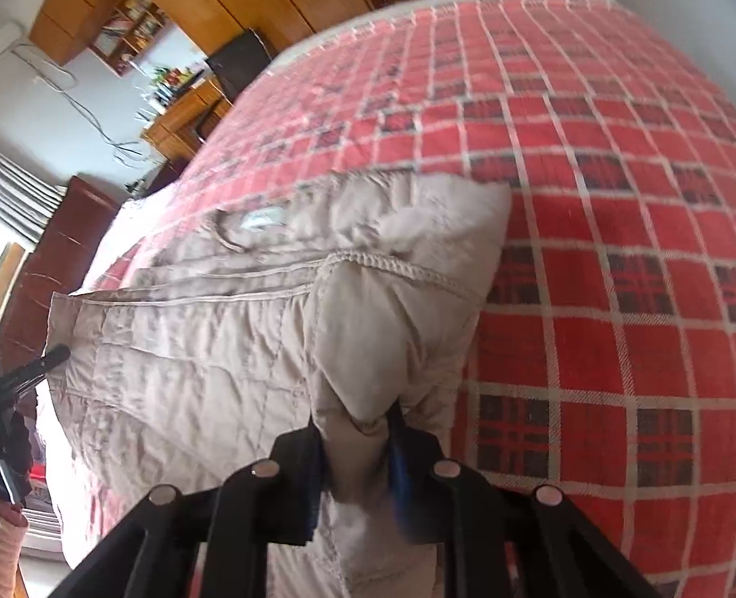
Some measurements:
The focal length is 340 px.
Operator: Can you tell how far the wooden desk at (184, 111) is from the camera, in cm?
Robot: around 214.1 centimetres
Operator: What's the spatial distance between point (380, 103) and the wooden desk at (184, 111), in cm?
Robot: around 265.8 centimetres
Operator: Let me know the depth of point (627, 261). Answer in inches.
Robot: around 6.6 inches
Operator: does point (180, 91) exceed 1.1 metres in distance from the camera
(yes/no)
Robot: yes
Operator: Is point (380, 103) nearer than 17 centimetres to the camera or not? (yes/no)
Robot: no
